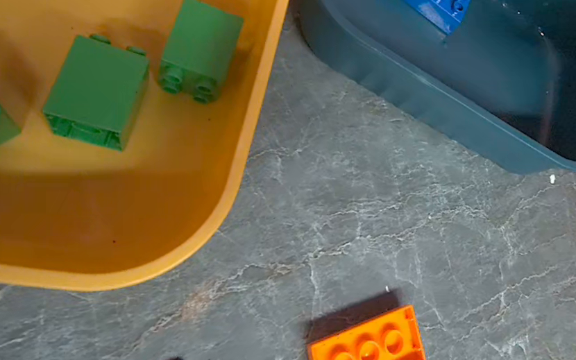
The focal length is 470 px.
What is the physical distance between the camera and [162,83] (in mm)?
277

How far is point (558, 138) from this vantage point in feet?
1.089

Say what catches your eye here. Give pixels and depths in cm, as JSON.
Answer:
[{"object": "yellow tub", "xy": [254, 106], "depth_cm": 22.9}]

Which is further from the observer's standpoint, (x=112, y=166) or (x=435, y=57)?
(x=435, y=57)

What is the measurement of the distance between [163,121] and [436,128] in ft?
0.566

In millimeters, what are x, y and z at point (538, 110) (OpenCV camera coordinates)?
(208, -53, 354)

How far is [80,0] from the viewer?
0.943ft

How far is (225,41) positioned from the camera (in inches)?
10.50

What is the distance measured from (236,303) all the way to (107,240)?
0.069 m

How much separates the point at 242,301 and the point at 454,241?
141mm

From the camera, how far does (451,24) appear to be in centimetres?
33.4

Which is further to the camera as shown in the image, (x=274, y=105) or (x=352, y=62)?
(x=274, y=105)

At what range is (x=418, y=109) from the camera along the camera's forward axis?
300 millimetres

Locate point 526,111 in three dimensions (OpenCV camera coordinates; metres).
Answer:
(0.194, -0.051, 0.350)

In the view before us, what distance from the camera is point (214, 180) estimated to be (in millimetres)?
256

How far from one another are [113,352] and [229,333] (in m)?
0.051

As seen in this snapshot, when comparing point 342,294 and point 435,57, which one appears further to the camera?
point 435,57

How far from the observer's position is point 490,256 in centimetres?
31.9
